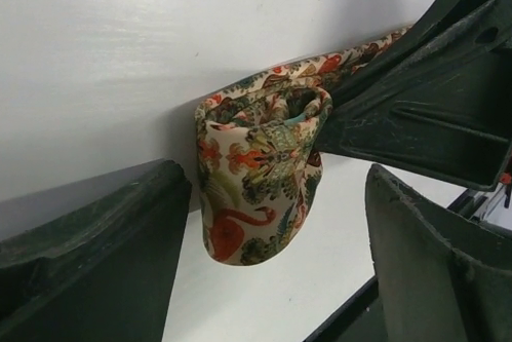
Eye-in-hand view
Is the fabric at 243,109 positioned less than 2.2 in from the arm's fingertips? yep
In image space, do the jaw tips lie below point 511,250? nope
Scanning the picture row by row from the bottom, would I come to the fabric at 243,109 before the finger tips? nope
